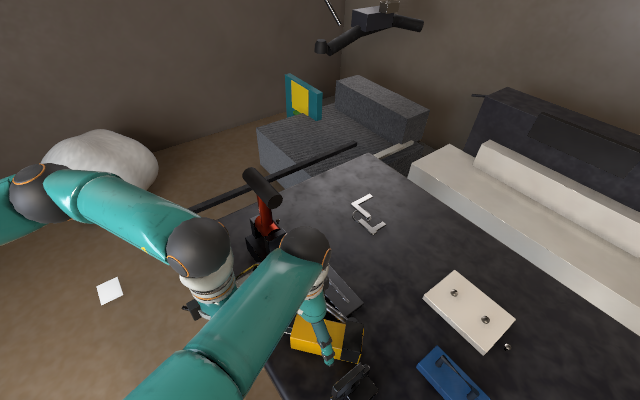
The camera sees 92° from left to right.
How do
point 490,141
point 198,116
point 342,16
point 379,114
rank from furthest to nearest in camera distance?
point 342,16, point 198,116, point 379,114, point 490,141

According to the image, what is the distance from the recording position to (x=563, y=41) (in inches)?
65.78

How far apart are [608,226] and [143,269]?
224.4cm

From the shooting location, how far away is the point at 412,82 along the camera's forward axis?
8.346ft

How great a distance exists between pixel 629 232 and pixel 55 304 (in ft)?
8.594

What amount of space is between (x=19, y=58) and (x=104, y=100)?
43.9 cm

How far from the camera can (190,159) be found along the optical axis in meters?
2.432

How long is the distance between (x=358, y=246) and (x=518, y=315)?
397 mm

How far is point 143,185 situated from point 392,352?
5.963 ft

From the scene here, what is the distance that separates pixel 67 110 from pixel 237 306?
238.8cm

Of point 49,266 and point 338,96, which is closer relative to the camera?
point 49,266

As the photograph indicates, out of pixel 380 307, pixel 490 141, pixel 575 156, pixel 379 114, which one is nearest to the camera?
pixel 380 307

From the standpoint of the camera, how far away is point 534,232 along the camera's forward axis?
4.491 ft

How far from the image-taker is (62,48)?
1812mm

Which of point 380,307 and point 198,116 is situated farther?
point 198,116

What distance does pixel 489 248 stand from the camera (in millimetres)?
845

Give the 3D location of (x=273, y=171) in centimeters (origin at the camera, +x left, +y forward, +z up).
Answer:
(34.0, 225.5, 20.8)

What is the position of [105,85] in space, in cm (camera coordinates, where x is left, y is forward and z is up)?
(141.8, 204.0, 75.7)

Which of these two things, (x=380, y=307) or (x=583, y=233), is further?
(x=583, y=233)

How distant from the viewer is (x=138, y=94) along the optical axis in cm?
218.8

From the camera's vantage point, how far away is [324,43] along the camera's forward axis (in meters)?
1.694

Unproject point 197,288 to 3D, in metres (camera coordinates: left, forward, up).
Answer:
(0.149, 0.374, -0.107)

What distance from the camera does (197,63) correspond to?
2.310m
